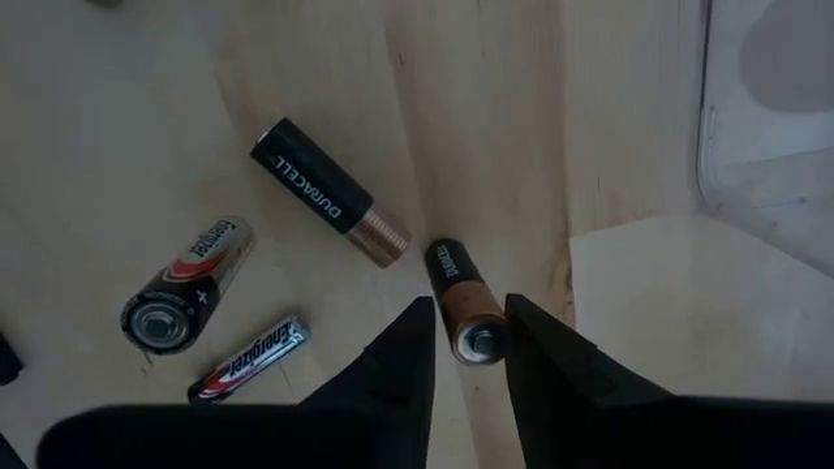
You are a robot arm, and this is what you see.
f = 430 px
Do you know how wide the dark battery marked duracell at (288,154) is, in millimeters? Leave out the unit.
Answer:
13
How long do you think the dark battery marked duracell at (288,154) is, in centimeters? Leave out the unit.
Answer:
4.8
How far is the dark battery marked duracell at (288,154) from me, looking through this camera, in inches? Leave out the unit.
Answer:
4.2
